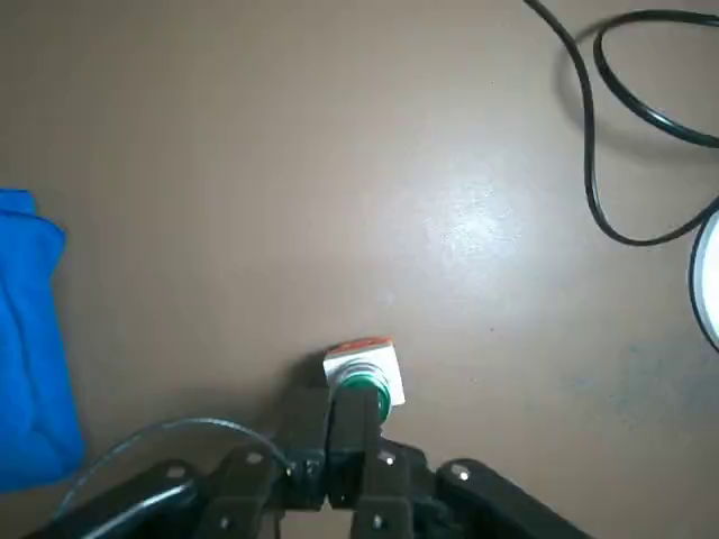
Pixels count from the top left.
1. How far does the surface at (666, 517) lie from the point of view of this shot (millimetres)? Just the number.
270
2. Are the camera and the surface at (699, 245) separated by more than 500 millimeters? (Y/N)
N.
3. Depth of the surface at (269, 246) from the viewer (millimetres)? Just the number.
261
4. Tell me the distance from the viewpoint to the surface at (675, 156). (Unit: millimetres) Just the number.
256
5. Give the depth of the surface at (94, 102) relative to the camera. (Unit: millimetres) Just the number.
257
